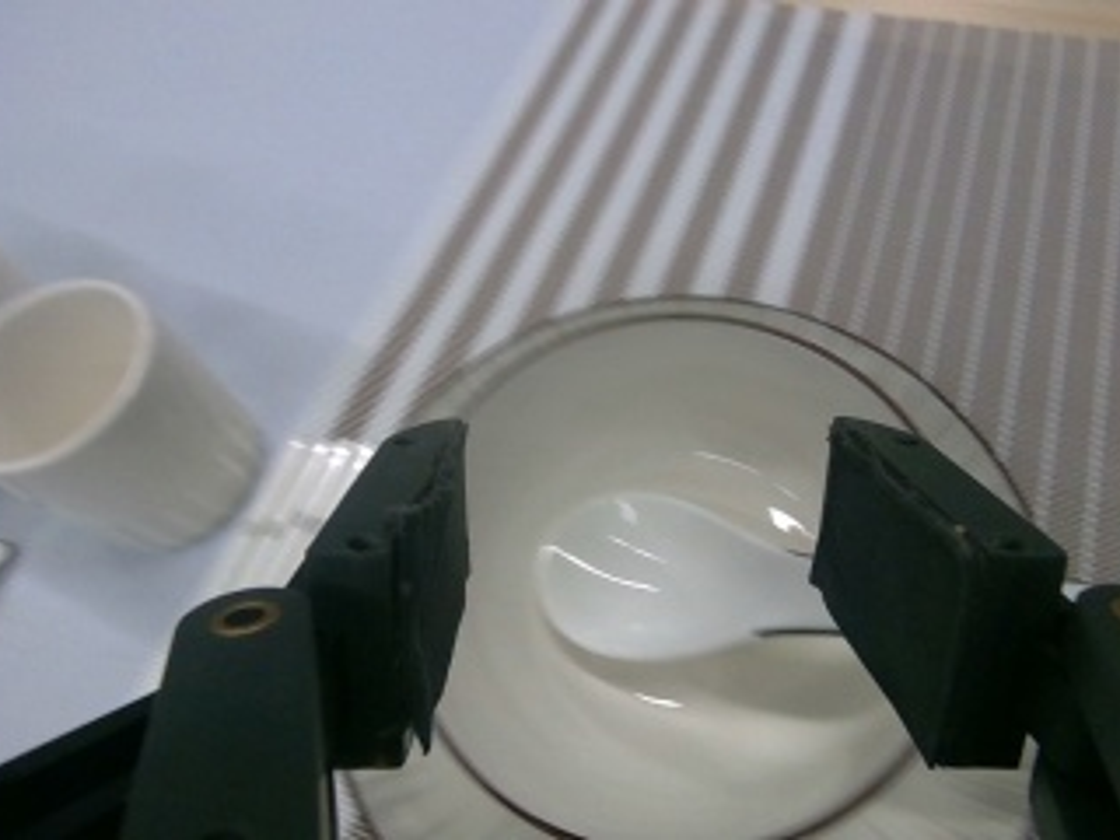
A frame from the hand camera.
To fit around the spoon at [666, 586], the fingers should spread 4 cm.
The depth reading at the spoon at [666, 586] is 19 cm.
